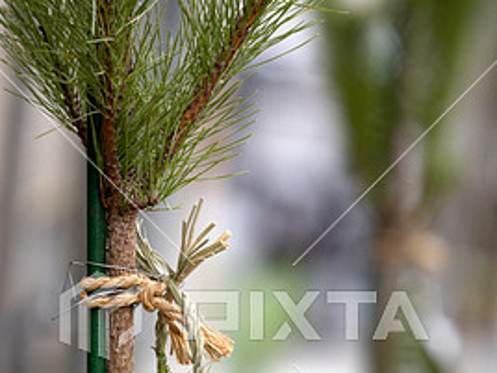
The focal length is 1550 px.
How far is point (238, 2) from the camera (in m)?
0.988
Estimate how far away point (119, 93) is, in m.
0.979
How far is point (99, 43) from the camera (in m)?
0.970
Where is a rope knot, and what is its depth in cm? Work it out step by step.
Location: (152, 303)
Opposite edges: (86, 277), (230, 351)
Span in pixels = √((230 − 86)² + (351 − 277)²) = 162 px
True span ≈ 10.5 cm
Depth = focal length × true span / span in pixels = 1550 × 10.5 / 162 = 100.5 cm
